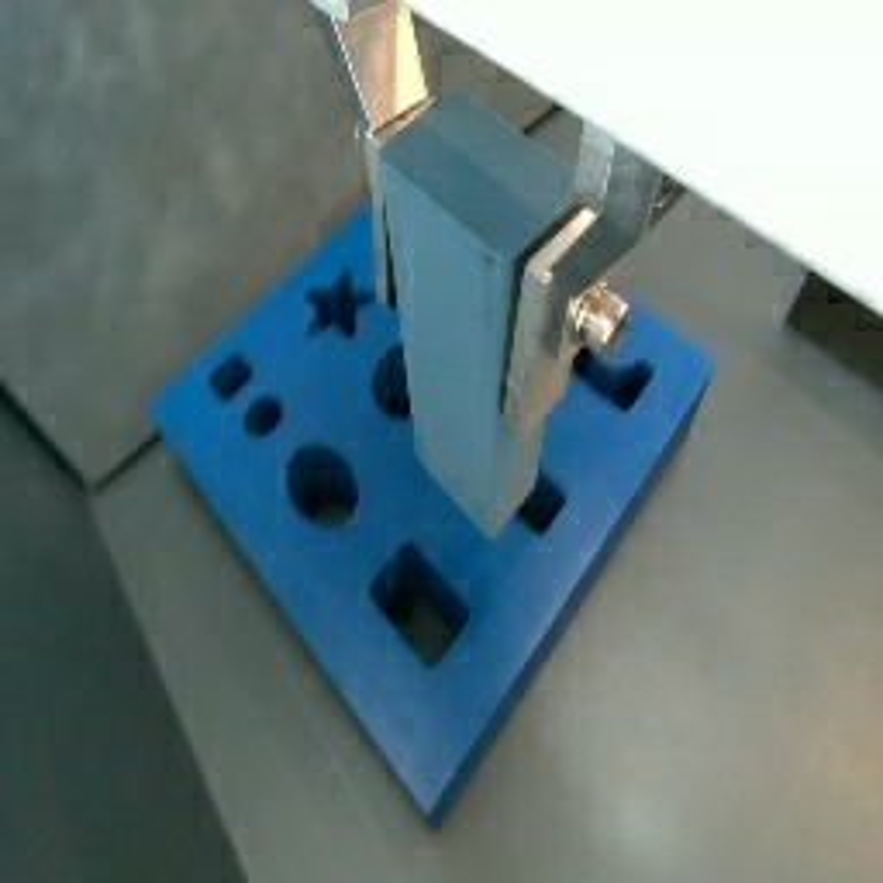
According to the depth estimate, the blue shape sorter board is eleven inches from the camera.
